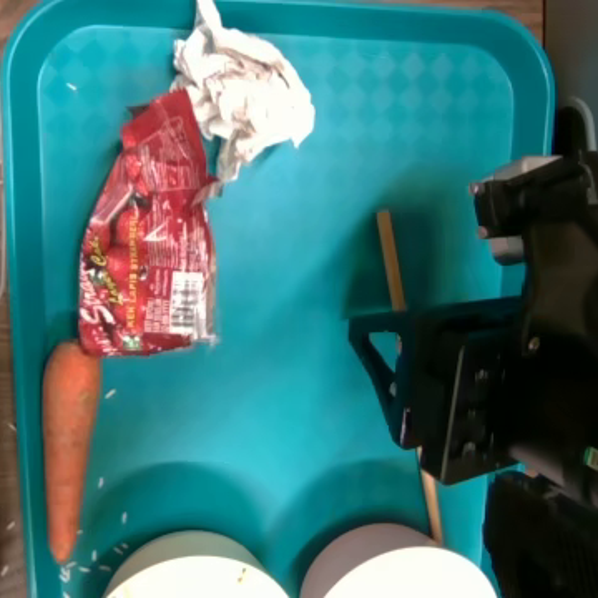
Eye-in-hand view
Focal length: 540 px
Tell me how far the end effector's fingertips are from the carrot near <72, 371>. About 19.9 centimetres
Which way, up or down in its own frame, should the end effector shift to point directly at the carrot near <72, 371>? Down
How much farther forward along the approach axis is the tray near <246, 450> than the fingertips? About 18.1 centimetres
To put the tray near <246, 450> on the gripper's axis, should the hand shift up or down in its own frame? Down
